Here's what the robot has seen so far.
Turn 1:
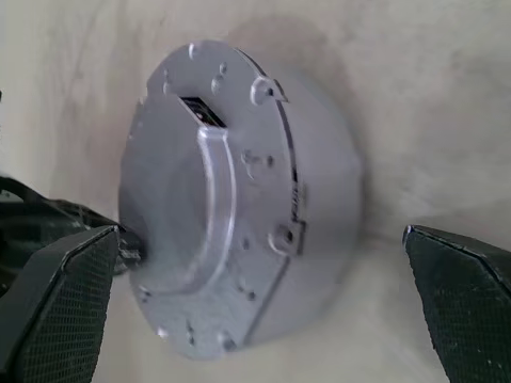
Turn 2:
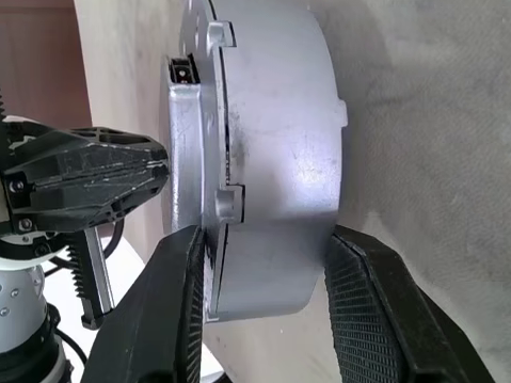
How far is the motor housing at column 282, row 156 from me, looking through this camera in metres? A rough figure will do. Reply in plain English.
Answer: Roughly 0.08 m from the viewpoint.
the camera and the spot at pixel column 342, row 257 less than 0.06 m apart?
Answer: no
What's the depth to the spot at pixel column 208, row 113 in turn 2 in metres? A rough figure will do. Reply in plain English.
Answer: The depth is 0.09 m.
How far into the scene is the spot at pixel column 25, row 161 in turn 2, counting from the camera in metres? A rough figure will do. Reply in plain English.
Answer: That's 0.14 m.
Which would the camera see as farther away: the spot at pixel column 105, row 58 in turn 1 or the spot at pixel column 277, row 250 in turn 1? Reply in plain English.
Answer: The spot at pixel column 105, row 58 in turn 1 is the more distant one.
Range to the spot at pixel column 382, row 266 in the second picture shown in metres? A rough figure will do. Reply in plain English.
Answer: Its depth is about 0.08 m.
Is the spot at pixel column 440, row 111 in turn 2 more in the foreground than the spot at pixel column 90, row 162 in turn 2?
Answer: yes
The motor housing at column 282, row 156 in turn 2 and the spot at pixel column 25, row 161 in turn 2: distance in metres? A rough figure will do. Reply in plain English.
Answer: Approximately 0.10 m.
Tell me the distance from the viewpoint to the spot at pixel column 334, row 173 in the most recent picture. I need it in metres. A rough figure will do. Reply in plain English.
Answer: It's 0.09 m away.
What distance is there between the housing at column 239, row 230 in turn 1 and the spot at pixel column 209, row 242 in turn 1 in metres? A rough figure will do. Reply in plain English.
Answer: 0.01 m
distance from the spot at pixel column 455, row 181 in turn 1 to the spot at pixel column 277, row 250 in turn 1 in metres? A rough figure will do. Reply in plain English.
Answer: Close to 0.04 m.
